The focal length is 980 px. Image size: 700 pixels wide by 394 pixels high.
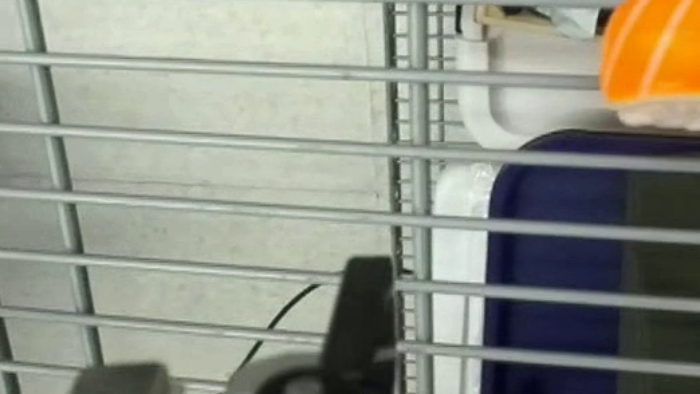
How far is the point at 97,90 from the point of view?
3.680 feet

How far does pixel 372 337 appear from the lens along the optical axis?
13.4 cm

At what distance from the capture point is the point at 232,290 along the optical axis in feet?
3.951

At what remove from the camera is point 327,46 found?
102.3 cm

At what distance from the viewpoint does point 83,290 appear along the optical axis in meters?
0.322

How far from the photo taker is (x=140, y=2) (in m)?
1.054

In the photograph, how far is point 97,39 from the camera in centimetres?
108.9

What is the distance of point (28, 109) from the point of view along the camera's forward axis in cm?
114.3

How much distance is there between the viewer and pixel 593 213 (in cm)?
61.8
